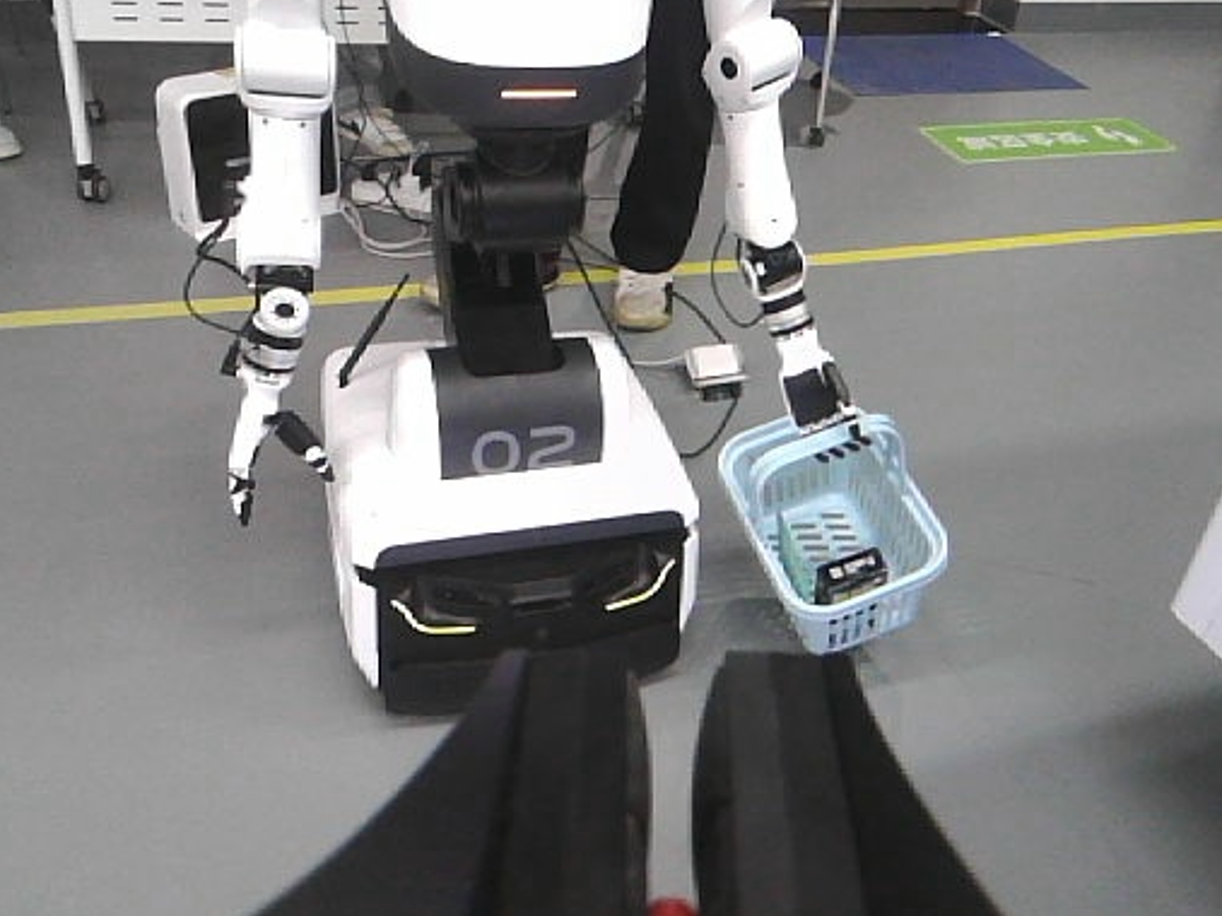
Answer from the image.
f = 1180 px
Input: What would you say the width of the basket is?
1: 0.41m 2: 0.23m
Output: 2
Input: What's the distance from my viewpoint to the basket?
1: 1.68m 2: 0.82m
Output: 1
